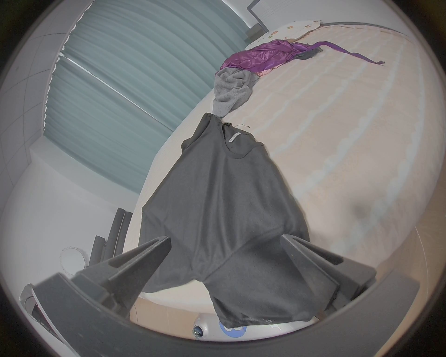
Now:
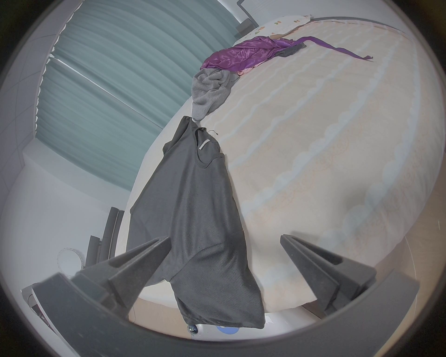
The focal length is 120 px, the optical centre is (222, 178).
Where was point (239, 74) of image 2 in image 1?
[259, 75]
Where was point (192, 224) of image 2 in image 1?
[233, 215]
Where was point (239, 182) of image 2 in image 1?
[285, 168]
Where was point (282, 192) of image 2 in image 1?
[333, 172]
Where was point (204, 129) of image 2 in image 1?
[230, 124]
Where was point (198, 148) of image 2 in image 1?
[228, 141]
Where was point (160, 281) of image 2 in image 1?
[189, 281]
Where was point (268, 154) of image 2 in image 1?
[311, 141]
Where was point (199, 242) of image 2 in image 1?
[246, 232]
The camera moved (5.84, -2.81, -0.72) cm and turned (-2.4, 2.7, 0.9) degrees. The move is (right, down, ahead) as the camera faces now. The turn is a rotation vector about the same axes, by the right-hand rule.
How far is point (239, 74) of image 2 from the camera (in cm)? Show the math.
Same point in image 1: (259, 75)
Lens distortion: too large to triangulate
Depth ≈ 37.8 cm
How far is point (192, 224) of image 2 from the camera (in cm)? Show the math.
Same point in image 1: (233, 215)
Lens distortion: small
With the camera's turn undone = (233, 215) rotated by (2.4, -2.7, -0.9) degrees = (228, 209)
Disparity in x = 228 - 192 = 36 px
Pixels from centre = 228 - 222 = 6 px
Depth = (focal length × move right - pixels from centre × move ahead) / disparity = (120 × 5.84 - 6 × (-0.72)) / 36 = (700.8 - (-4.32)) / 36 = 705.12 / 36 = 19.6 cm
